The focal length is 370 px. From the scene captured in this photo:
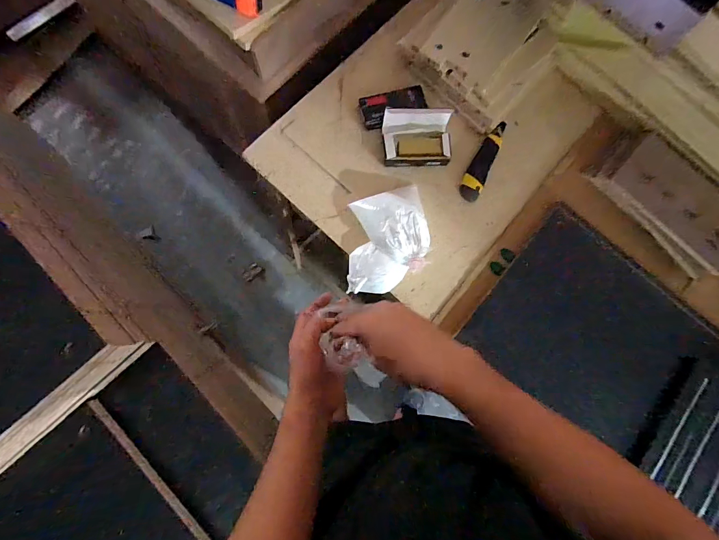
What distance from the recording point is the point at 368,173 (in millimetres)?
675

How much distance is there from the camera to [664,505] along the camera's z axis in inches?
12.14

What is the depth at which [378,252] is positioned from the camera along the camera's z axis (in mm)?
626

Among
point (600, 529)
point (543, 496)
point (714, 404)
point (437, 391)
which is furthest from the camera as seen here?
point (714, 404)

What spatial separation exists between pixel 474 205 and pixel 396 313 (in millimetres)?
340

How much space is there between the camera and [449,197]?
68.3 cm

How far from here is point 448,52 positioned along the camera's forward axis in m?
0.650

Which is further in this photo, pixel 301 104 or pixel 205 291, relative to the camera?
pixel 205 291

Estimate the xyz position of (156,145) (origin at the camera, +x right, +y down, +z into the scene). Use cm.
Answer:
(-83.1, -50.9, 150.9)

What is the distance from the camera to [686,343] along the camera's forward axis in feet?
2.125

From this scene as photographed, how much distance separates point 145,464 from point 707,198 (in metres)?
1.106

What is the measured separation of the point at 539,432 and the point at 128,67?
1793 millimetres

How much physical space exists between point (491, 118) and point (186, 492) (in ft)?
2.846

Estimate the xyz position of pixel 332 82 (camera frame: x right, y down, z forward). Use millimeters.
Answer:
(-51, -358, 704)

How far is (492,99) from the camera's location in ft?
2.200

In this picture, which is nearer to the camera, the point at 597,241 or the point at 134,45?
the point at 597,241

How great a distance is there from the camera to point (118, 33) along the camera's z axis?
4.423 ft

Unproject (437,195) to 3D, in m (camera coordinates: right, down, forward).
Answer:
(0.144, -0.138, 0.684)

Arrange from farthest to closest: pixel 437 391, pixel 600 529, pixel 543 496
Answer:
pixel 437 391
pixel 543 496
pixel 600 529

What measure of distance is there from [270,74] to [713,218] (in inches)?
34.28

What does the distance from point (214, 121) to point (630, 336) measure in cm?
151.2

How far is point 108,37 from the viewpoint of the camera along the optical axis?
1.356 m

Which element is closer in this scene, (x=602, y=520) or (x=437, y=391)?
(x=602, y=520)
